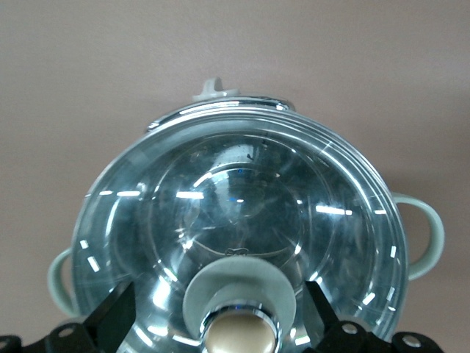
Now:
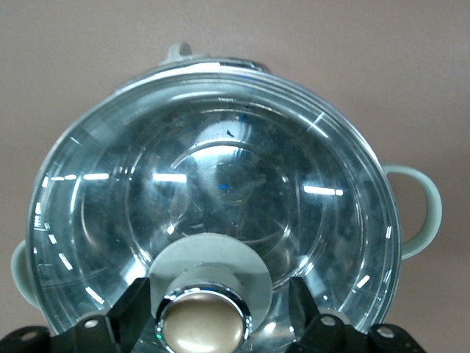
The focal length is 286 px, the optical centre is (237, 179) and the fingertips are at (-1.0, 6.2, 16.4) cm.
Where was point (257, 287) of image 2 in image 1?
[282, 301]
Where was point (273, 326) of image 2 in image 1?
[294, 332]
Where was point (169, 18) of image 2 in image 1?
[195, 46]
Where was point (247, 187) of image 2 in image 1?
[262, 205]
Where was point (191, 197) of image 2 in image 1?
[209, 213]
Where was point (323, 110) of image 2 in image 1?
[335, 142]
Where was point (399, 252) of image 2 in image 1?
[407, 274]
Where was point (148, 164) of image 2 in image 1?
[173, 182]
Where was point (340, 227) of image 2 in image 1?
[348, 246]
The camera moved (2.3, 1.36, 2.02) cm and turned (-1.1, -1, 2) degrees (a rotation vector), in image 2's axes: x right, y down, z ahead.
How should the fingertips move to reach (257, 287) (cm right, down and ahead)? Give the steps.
Same point in image 1: (282, 301)
Lens distortion: small
Corrected for the turn = (282, 301) rotated by (1.1, 1, -2) degrees = (291, 293)
Shift in x = 291 − 257 = 34 px
Pixels from centre = 291 − 237 = 54 px
Depth = (focal length × move right − pixels from centre × move ahead) / shift = (286 × 2.3 − 54 × 2.02) / 34 = (657.8 − 109.08) / 34 = 548.72 / 34 = 16.1 cm
Right of the camera = (x − centre x) × depth / focal length = (257 − 237) × 16.1 / 286 = 1.1 cm
Down from the camera = (y − centre y) × depth / focal length = (287 − 179) × 16.1 / 286 = 6.1 cm
From the fingertips = (right, down, depth) − fingertips = (1.1, 6.1, 16.1) − (-1.0, 6.2, 16.4) = (2.1, -0.1, -0.3) cm
Between the fingers? maybe
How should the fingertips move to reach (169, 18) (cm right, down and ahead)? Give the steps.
Same point in image 1: (195, 46)
Lens distortion: small
Corrected for the turn = (195, 46) rotated by (1.1, 1, -2) degrees = (195, 41)
Shift in x = 195 − 169 = 26 px
Pixels from centre = 195 − 237 = -42 px
Depth = (focal length × move right − pixels from centre × move ahead) / shift = (286 × 2.3 − (-42) × 2.02) / 26 = (657.8 − (-84.84)) / 26 = 742.64 / 26 = 28.6 cm
Right of the camera ≈ -6.9 cm
Down from the camera ≈ -16.3 cm
From the fingertips = (right, down, depth) − fingertips = (-6.9, -16.3, 28.6) − (-1.0, 6.2, 16.4) = (-5.9, -22.5, 12.2) cm
Between the fingers? no
